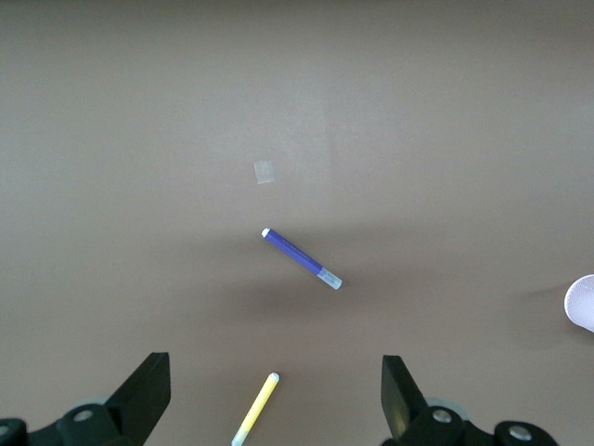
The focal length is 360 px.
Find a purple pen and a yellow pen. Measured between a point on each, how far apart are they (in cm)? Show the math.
Purple pen: at (302, 259), depth ≈ 51.0 cm
Yellow pen: at (255, 410), depth ≈ 53.8 cm
Difference in the image plane ≈ 24.0 cm
Depth difference = 53.8 − 51.0 = 2.8 cm
Straight-line distance = √(difference in the image plane² + depth difference²) = √(24.0² + 2.8²) = 24.2 cm
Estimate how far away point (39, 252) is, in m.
0.51
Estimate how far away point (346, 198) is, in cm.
50.1
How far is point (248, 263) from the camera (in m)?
0.51
